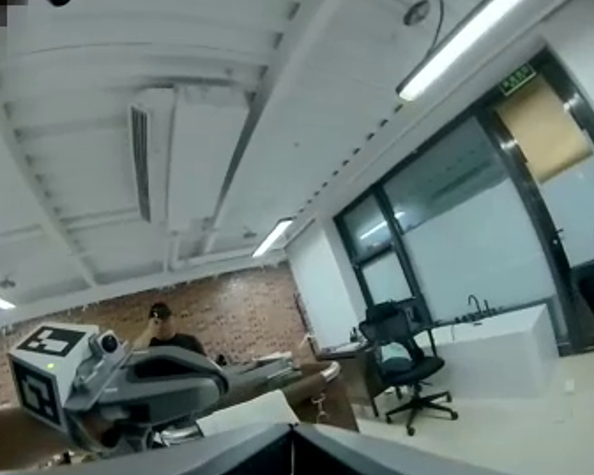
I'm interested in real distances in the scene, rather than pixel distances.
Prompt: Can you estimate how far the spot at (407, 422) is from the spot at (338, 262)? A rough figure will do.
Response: ~258 cm

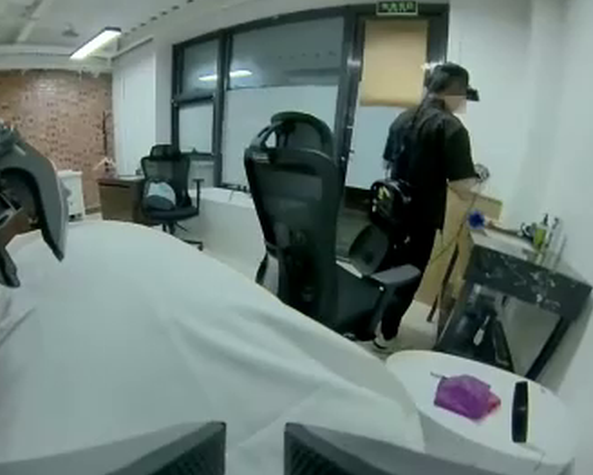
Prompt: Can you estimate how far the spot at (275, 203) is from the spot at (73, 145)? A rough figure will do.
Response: ~449 cm

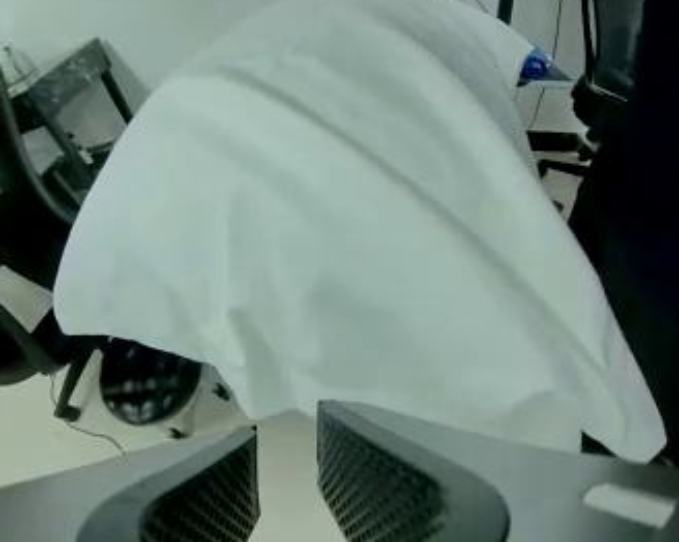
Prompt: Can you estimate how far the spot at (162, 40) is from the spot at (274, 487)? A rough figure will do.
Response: ~167 cm

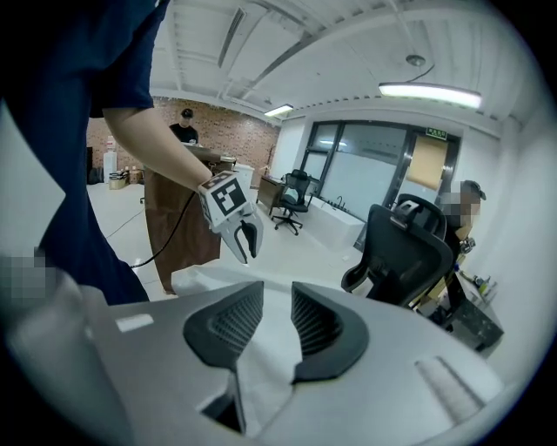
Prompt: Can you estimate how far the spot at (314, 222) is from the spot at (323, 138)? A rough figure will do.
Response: ~243 cm

